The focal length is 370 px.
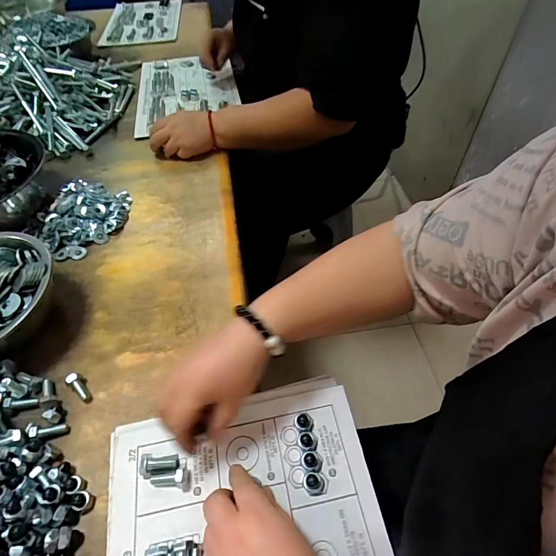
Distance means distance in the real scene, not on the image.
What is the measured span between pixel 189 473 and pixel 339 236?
973mm

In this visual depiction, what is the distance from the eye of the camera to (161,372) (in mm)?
414

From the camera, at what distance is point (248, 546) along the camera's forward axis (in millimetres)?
248

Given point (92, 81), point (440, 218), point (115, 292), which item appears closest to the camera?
point (440, 218)

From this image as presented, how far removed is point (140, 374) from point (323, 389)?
0.204 metres

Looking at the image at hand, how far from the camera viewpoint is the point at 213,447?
344 mm

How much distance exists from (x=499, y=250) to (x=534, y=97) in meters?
1.111

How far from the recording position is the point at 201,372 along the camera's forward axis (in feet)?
0.970

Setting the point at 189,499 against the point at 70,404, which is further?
the point at 70,404

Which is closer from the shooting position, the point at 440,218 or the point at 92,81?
the point at 440,218

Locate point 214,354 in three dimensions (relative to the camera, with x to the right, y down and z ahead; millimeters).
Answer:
(-51, 62, 297)

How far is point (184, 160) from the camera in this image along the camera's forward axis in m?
0.685

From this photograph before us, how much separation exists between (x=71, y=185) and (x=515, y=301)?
0.669 metres

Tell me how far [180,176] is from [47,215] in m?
0.214

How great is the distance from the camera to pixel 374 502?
31.3cm

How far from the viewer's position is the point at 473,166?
1312 millimetres

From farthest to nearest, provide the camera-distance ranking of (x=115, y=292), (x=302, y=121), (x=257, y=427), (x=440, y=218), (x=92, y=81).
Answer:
(x=92, y=81)
(x=302, y=121)
(x=115, y=292)
(x=257, y=427)
(x=440, y=218)

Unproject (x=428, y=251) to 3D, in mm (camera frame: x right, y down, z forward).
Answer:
(124, -22, 304)

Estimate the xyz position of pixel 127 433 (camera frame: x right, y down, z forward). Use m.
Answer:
(-0.145, 0.150, 0.357)

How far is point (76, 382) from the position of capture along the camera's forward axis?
1.308ft

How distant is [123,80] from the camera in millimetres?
884

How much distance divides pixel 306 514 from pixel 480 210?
27.5cm

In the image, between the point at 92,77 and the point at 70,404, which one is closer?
the point at 70,404
